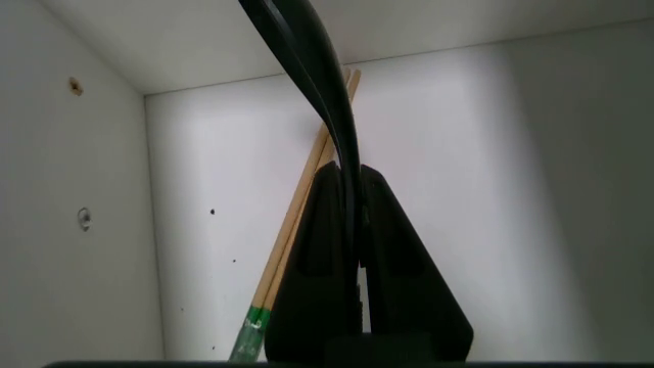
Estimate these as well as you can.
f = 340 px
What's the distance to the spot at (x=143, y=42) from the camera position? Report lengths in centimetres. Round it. That's 17 cm.
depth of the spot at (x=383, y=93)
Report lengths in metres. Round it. The camera is 0.19 m from the spot at (x=383, y=93).
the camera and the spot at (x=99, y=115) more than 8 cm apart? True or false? True
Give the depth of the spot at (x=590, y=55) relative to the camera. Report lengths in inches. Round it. Approximately 7 in.
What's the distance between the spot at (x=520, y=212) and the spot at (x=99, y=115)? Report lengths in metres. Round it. Around 0.22 m.
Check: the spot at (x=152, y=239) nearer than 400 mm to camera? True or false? True
